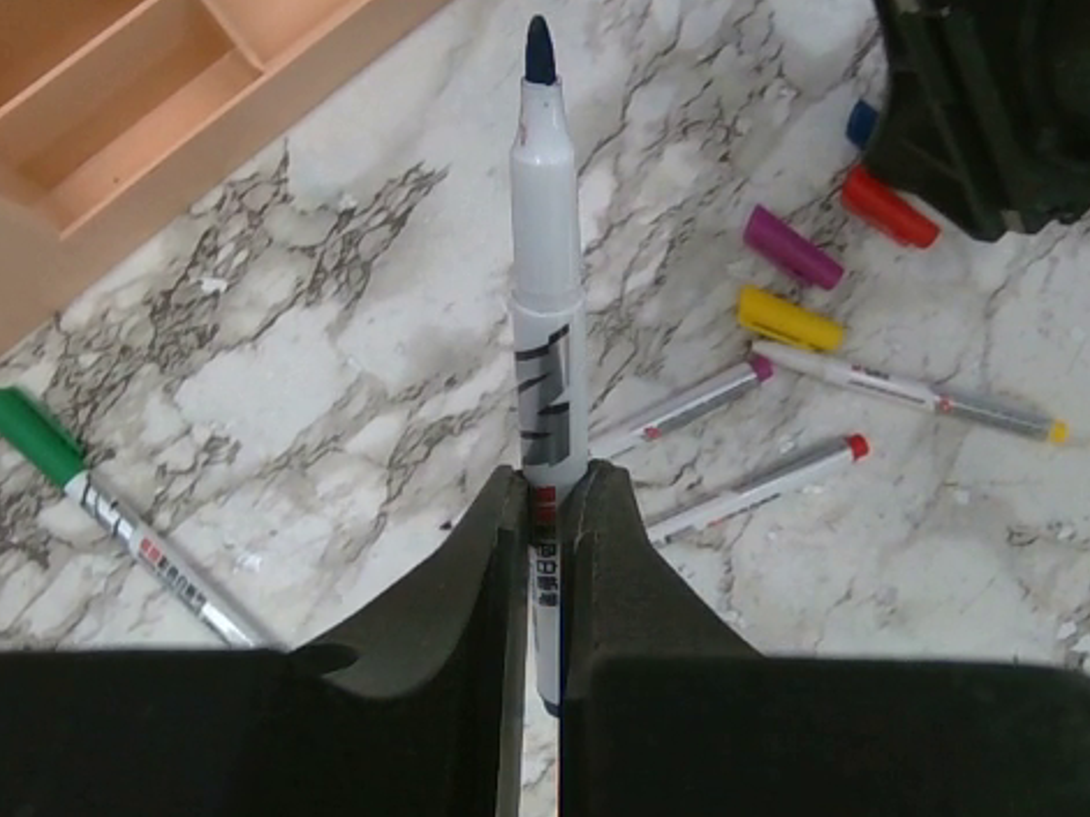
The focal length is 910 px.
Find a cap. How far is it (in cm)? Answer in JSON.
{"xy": [769, 234], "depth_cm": 33.7}
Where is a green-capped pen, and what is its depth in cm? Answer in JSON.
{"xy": [24, 422], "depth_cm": 29.9}
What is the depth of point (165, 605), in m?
0.310
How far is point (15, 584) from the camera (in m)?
0.304
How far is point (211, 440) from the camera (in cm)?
31.5
